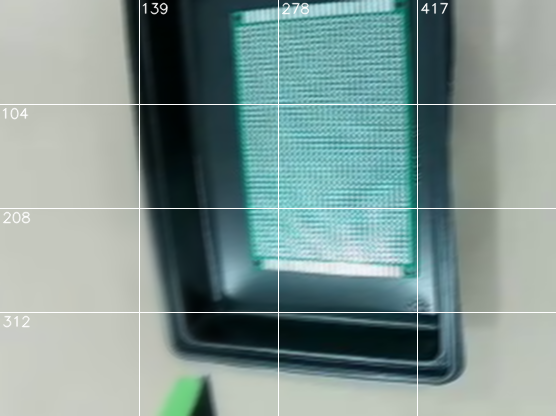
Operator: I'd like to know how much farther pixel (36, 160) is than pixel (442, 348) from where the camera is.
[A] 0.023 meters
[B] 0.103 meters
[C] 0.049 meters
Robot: [B]
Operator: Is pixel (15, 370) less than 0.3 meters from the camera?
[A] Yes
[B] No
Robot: [B]
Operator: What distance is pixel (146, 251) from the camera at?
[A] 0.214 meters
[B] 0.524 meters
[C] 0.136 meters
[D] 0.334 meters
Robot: [D]
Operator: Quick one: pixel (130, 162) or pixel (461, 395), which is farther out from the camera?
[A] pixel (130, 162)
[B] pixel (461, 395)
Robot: [A]
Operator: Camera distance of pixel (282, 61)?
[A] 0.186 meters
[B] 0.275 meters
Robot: [B]
